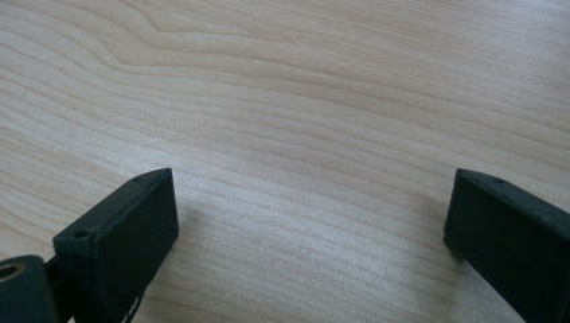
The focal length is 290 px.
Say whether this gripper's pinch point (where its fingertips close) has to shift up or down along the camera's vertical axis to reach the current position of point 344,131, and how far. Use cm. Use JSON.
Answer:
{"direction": "up", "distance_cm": 2.1}

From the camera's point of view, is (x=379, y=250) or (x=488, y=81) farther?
(x=488, y=81)

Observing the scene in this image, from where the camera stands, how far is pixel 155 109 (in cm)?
12.2

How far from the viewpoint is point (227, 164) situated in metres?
0.112

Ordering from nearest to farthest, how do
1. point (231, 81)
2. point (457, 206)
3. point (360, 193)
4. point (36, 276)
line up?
point (36, 276) → point (457, 206) → point (360, 193) → point (231, 81)

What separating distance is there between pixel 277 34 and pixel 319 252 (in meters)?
0.103

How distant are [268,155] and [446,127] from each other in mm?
74

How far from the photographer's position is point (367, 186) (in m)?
0.108

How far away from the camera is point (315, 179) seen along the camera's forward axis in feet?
0.358

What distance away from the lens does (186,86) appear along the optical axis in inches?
5.02

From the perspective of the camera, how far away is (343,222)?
10.2 centimetres

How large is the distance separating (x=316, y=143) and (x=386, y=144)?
0.091 ft

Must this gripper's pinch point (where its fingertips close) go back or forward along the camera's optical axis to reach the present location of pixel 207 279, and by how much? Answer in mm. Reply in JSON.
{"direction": "back", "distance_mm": 18}

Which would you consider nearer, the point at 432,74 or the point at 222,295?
the point at 222,295

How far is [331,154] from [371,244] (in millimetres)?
36

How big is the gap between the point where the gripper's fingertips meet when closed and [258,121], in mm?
32

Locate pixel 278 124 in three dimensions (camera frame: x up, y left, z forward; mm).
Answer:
(15, 2, 119)

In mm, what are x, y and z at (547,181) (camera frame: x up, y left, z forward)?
(-7, -101, 111)

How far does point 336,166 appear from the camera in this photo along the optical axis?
111 mm

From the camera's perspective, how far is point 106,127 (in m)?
0.119

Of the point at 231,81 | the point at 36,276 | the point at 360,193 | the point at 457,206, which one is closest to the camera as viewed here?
the point at 36,276

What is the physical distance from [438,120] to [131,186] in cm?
11.6

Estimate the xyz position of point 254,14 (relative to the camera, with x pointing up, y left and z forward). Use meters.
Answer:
(0.075, 0.015, 0.148)

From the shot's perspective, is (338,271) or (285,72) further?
(285,72)

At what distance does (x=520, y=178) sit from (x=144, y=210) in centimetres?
13.1

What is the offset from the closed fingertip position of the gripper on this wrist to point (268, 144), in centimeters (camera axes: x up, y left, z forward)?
(1.5, 1.5, 0.3)

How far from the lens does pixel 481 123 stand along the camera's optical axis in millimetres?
120
